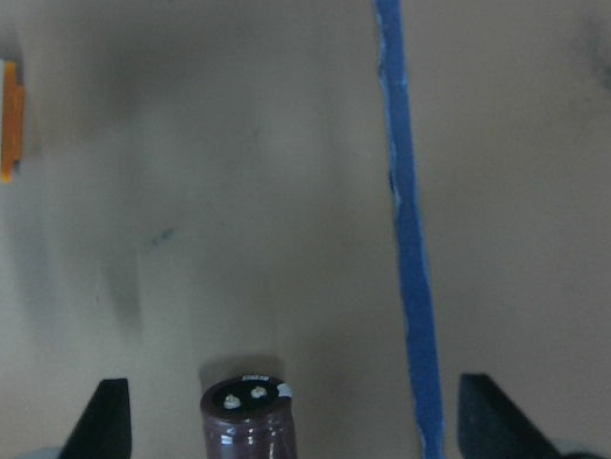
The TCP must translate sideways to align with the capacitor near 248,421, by 0.5 in to the left.
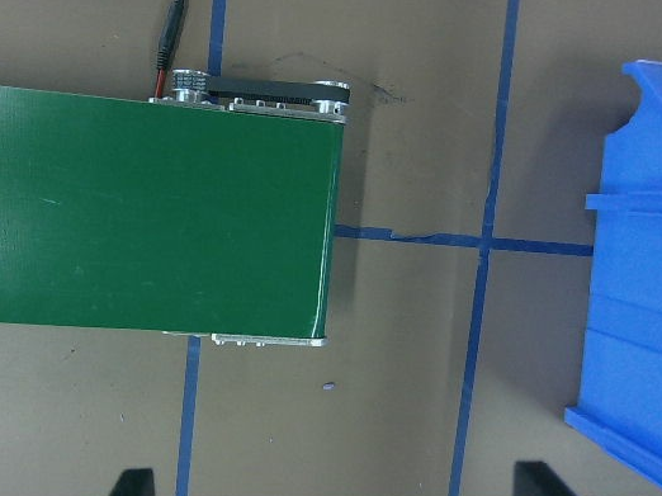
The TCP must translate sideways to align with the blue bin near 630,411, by 10.2 in to the right.
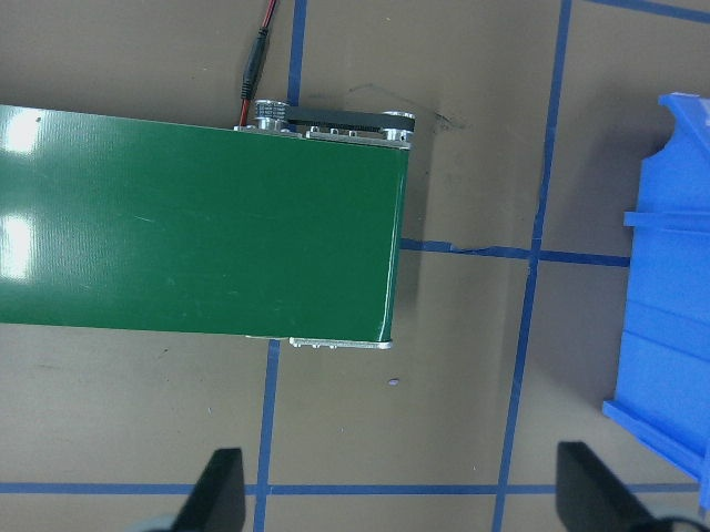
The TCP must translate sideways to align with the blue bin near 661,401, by 10.1 in to the right.
